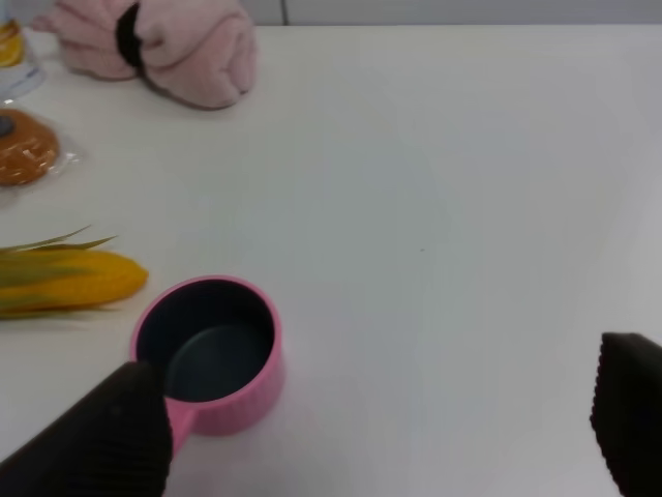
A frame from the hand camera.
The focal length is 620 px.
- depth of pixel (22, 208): 50.5 cm
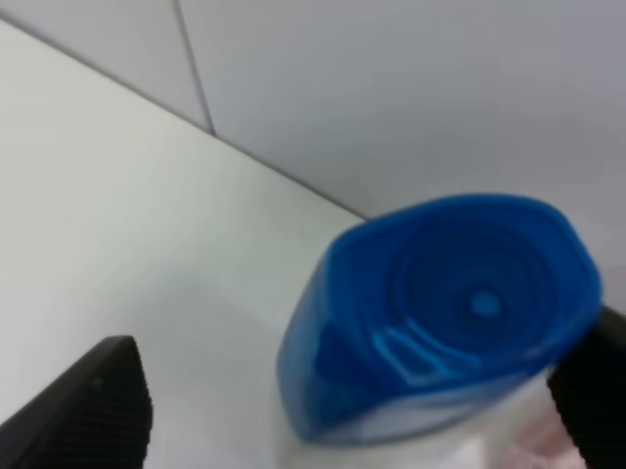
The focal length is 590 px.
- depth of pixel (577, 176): 19.0 cm
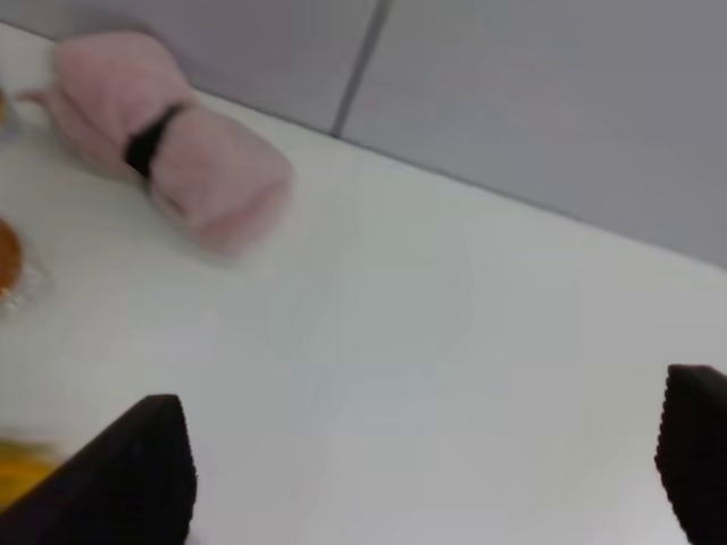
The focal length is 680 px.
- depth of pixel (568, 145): 51.4 cm
